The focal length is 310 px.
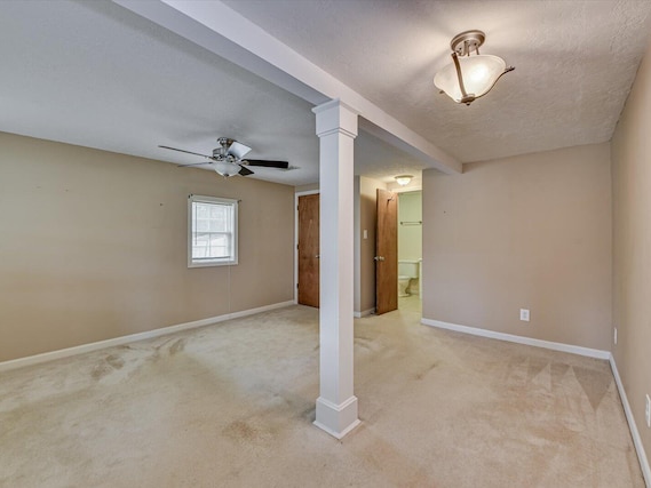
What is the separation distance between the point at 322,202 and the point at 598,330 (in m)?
3.30

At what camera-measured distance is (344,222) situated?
6.57 feet

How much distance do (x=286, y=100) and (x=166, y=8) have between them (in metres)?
1.15

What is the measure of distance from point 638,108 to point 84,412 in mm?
4188

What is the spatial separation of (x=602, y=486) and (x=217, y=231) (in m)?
4.58

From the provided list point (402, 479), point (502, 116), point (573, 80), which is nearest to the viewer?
point (402, 479)

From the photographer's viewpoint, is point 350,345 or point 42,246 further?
point 42,246

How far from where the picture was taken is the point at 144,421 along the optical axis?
2101 millimetres

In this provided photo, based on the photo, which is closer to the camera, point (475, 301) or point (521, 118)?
point (521, 118)

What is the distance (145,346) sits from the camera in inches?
138

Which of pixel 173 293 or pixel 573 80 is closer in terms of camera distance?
pixel 573 80

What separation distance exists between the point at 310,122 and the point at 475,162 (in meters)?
2.37

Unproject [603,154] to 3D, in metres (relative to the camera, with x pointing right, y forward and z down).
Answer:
(2.83, 3.16, -0.91)

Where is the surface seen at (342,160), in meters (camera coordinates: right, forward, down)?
(0.11, 1.96, -0.53)

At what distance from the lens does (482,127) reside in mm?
2733

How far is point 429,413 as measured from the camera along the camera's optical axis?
7.20ft

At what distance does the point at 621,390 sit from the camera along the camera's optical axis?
7.88 feet

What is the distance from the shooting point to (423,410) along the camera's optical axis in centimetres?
222

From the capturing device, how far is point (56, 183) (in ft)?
10.5

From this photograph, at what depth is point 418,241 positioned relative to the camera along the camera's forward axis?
707 cm

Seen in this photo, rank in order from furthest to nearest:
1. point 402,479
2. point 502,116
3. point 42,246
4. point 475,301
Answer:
point 475,301 → point 42,246 → point 502,116 → point 402,479

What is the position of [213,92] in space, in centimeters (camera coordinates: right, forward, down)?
(-78, 214, -106)

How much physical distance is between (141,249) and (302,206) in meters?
2.75
